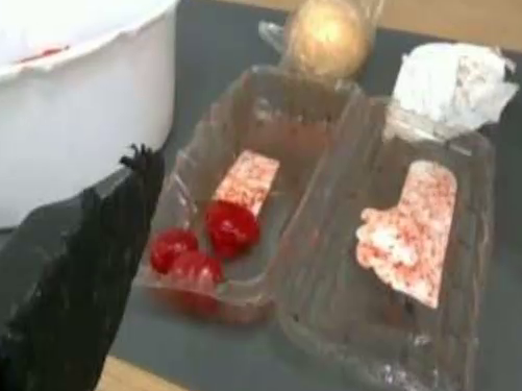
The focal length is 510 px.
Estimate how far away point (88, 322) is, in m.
0.091
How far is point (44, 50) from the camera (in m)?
0.467
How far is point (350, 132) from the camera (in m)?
0.388
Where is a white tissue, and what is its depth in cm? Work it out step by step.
Position in the image: (456, 87)
Opposite edges: (394, 90), (517, 90)
Apparent size = 517 - 394 = 123 px
Actual size: about 10.9 cm
Depth = focal length * actual size / apparent size = 510 * 10.9 / 123 = 45.2 cm
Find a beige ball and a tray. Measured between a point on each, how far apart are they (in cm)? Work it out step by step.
Beige ball: at (328, 34), depth: about 46.0 cm
Tray: at (287, 116), depth: about 43.6 cm
Offset in the image plane: about 6.7 cm
Depth offset = 46.0 - 43.6 = 2.4 cm
Distance = sqrt(offset in the image plane^2 + depth offset^2) = sqrt(6.7^2 + 2.4^2) = 7.1 cm
